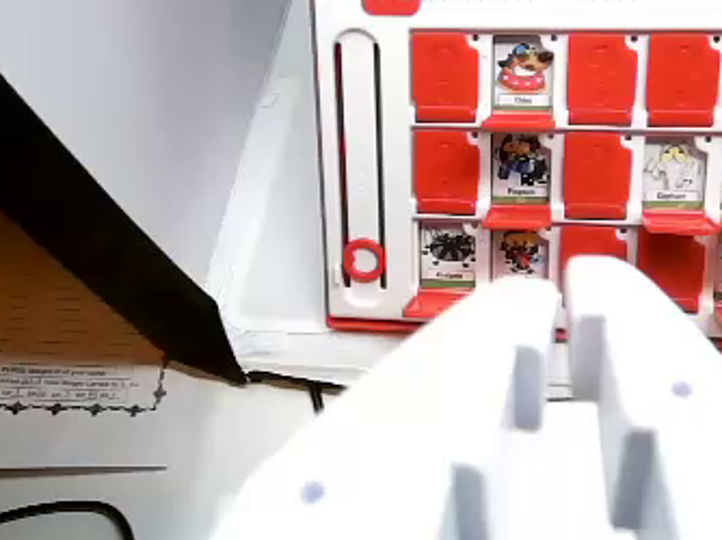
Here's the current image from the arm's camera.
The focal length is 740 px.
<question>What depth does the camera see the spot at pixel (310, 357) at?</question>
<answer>Close to 351 millimetres.</answer>
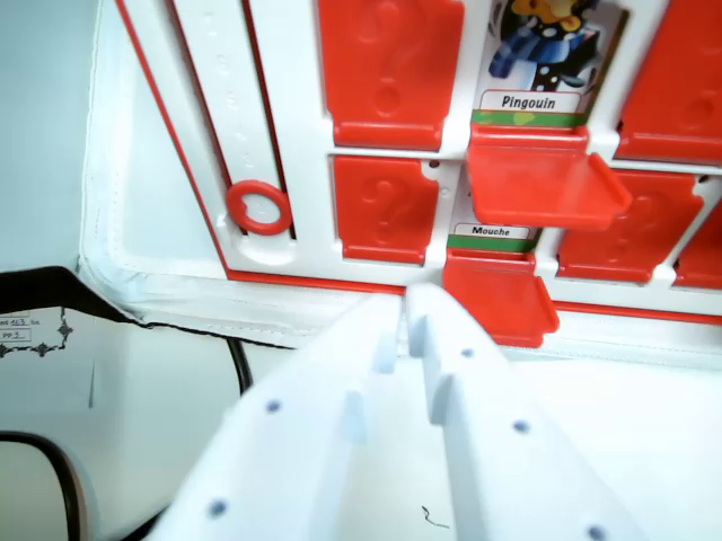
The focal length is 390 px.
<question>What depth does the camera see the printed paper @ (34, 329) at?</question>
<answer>Close to 164 millimetres.</answer>
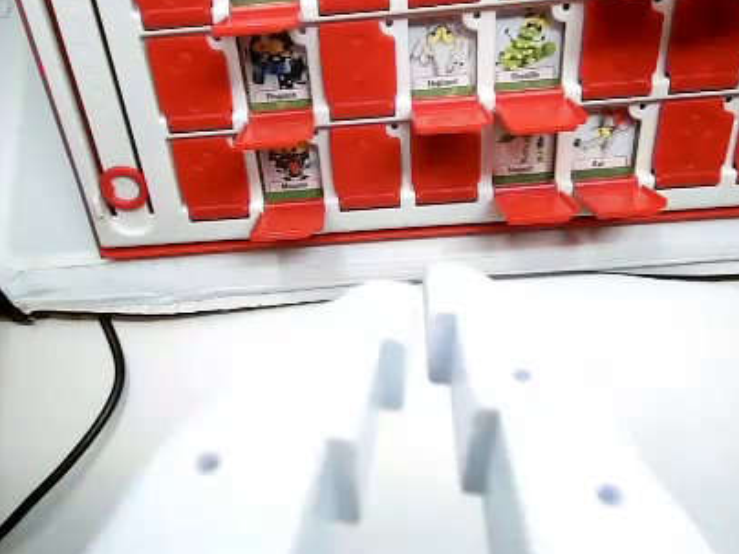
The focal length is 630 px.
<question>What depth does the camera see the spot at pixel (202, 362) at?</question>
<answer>Close to 280 millimetres.</answer>
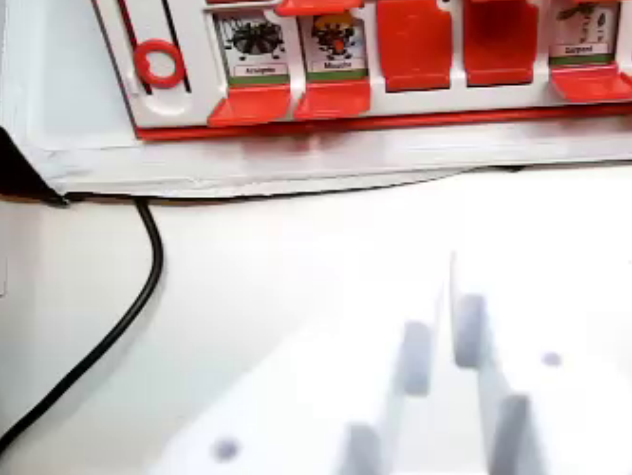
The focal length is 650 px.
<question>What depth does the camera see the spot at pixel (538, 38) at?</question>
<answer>Close to 237 millimetres.</answer>
